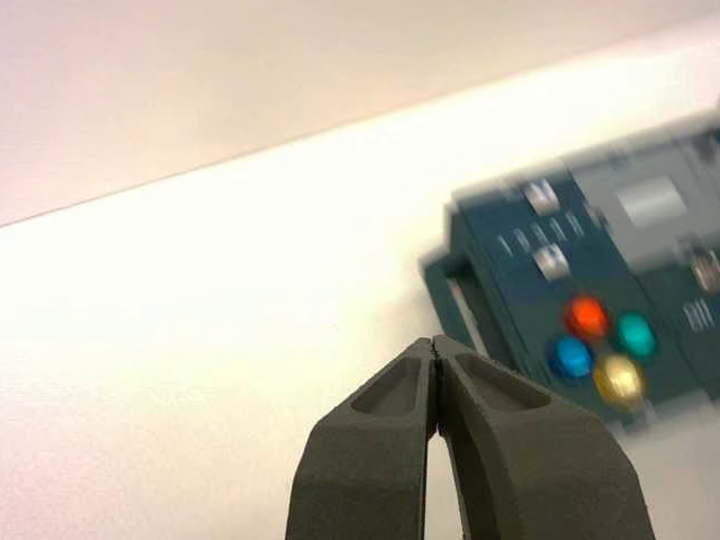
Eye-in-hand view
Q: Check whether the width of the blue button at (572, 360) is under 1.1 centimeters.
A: No
